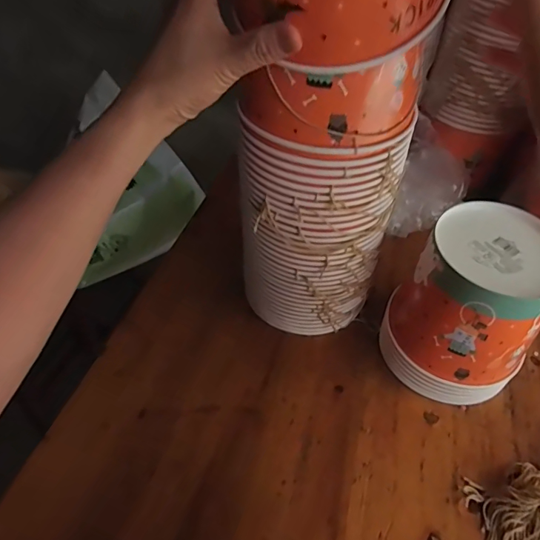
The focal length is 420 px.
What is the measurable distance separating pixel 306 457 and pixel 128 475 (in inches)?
7.07

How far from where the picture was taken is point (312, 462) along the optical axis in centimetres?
41.5

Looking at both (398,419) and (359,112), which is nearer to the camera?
(359,112)

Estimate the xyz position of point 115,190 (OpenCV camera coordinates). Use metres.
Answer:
(-0.103, -0.053, 0.294)

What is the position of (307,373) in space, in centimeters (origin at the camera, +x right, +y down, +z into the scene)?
(4.5, 12.3, 48.4)

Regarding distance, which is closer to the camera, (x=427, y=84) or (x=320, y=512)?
(x=320, y=512)

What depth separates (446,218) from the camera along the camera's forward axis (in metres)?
0.415

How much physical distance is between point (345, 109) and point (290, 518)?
36.2 centimetres

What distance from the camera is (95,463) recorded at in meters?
0.425

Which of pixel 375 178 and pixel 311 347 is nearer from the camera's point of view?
pixel 375 178

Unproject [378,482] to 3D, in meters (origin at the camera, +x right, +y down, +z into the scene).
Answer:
(0.110, 0.215, 0.401)

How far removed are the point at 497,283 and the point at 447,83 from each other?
0.367 meters

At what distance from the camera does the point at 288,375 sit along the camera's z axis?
19.00 inches

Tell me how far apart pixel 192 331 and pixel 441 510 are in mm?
336

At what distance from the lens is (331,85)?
30.6 cm

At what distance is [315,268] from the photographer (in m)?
0.429

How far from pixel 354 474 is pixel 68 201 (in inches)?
13.91

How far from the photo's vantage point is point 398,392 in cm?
46.6

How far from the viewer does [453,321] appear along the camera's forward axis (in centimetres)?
38.5

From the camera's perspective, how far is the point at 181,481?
0.412 m

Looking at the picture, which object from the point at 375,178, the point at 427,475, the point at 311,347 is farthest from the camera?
the point at 311,347

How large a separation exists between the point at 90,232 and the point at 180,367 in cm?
24.6

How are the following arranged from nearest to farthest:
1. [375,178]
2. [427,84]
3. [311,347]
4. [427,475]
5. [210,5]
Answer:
[210,5] < [375,178] < [427,475] < [311,347] < [427,84]
